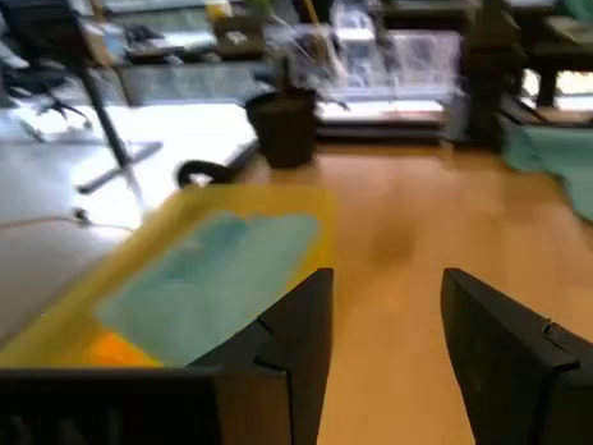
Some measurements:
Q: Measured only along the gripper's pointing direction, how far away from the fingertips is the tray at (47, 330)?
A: 6.7 inches.
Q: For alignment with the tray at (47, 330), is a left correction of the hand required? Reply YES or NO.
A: YES.
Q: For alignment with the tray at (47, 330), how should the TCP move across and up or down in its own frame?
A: 9.7 inches to the left and 5.3 inches down.
